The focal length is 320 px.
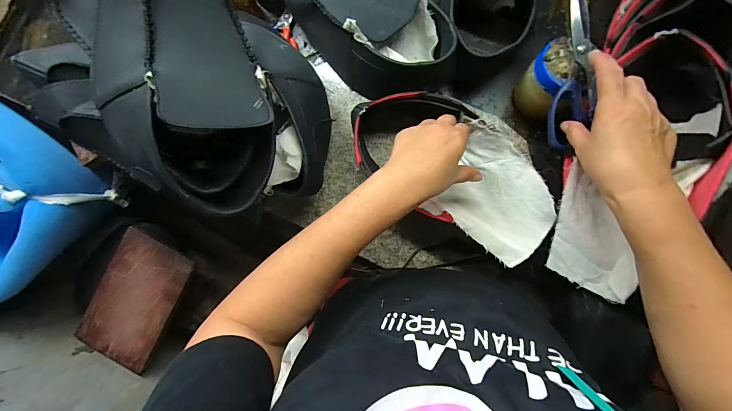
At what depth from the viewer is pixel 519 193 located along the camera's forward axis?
40.7cm

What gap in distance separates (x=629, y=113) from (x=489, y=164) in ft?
0.503

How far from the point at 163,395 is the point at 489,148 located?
410 mm

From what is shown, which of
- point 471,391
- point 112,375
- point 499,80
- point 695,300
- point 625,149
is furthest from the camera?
point 112,375

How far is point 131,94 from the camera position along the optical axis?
0.936ft

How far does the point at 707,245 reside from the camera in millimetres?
261

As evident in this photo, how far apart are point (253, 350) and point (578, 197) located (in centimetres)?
38.1

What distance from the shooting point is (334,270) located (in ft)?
0.976

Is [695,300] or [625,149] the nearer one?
[695,300]

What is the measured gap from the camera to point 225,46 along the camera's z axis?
308 mm

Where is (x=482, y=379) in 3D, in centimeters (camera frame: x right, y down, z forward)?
(8.0, 11.8, 21.6)

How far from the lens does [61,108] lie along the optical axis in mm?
415

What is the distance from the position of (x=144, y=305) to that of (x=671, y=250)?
905mm

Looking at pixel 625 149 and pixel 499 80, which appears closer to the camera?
pixel 625 149

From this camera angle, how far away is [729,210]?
0.894 m

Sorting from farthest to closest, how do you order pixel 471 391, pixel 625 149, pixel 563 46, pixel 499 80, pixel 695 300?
pixel 499 80
pixel 563 46
pixel 625 149
pixel 695 300
pixel 471 391

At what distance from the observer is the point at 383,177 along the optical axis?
31.3 centimetres

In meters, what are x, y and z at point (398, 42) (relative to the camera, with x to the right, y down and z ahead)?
(0.049, -0.243, 0.471)

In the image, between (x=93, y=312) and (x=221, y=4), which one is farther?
(x=93, y=312)

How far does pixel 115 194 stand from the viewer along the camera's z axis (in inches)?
29.17

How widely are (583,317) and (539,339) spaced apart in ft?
0.504

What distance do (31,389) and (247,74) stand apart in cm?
76.1

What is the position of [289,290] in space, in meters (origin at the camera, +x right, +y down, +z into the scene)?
(-0.068, 0.075, 0.279)
